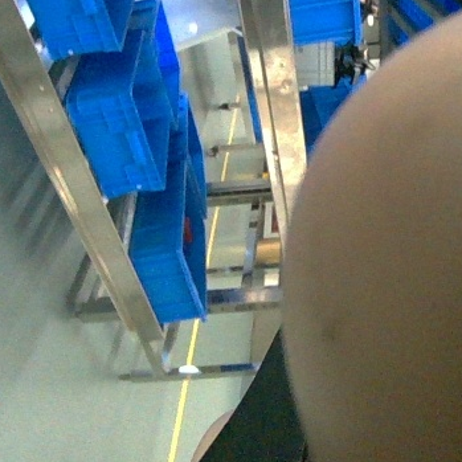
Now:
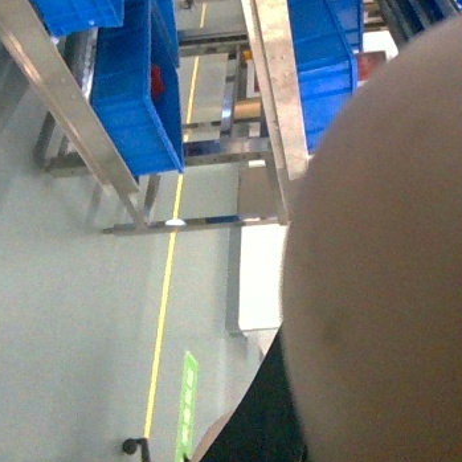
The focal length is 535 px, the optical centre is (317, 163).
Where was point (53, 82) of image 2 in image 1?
[99, 237]
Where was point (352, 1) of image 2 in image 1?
hidden
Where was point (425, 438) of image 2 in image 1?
on the gripper
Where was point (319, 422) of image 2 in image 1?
on the gripper
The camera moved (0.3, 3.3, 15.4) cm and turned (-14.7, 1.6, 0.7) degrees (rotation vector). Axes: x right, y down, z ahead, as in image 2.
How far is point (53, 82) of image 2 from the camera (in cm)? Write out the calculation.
Match in image 1: (99, 237)
Lens distortion: small
With the camera's turn undone = (99, 237) rotated by (14.7, -1.6, -0.7) degrees = (82, 102)
Disparity in x = 82 - 53 = 29 px
Pixels from centre = 82 - 317 = -235 px
Depth = (focal length × move right - pixels from centre × move ahead) / disparity = (535 × 0.3 - (-235) × 15.4) / 29 = (160.5 - (-3619)) / 29 = 3779.5 / 29 = 130.3 cm
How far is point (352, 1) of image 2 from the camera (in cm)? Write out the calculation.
Match in image 1: hidden, so can't triangulate
Estimated depth ≈ 173.9 cm
